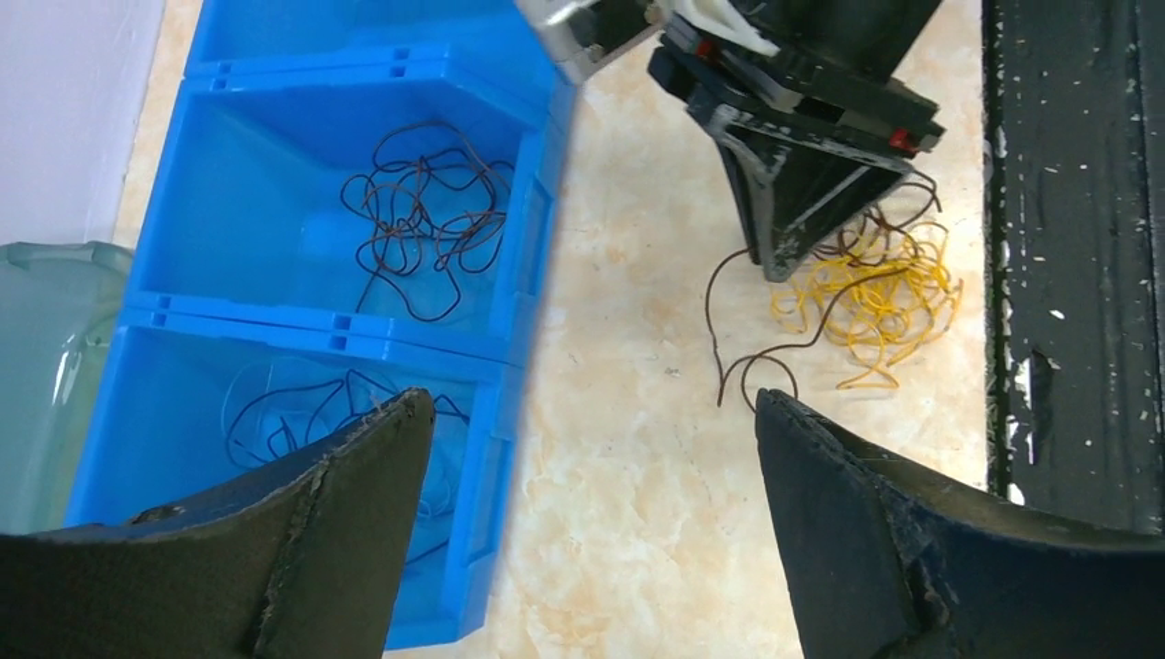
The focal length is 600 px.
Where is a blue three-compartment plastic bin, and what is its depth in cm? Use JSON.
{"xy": [337, 275], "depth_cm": 45.0}
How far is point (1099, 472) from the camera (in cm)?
28.2
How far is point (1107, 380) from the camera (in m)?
0.29
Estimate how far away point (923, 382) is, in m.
0.32
